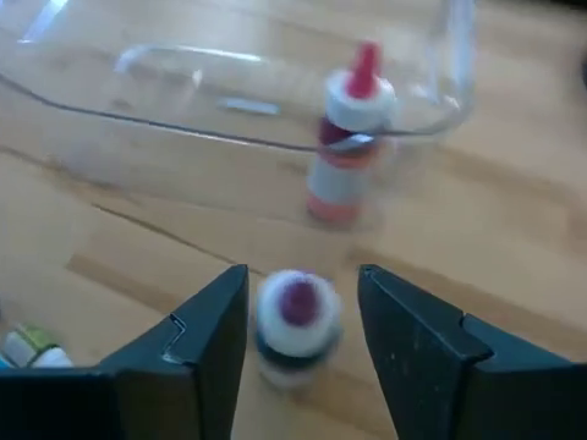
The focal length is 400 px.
(1) Give me the difference in range between the purple bottle at 299,320 and the point at 185,340, the first being farther. (Unit: cm) Roughly is fine. Leave out the unit.
Solution: 6
(2) Tell me if the point at 503,40 is nearer to the camera than 24 centimeters.
Solution: Nope
(3) Work out how far the point at 536,119 is from the camera's viewpoint. (Unit: cm) Roughly is fine. Leave out the unit.
Solution: 32
(4) depth from camera for the point at 384,317
(Unit: cm) Roughly is fine. Leave out the unit.
Solution: 9
(5) Quick one: depth of the point at 494,138 in cm? Roughly is fine. Leave out the unit.
Solution: 31
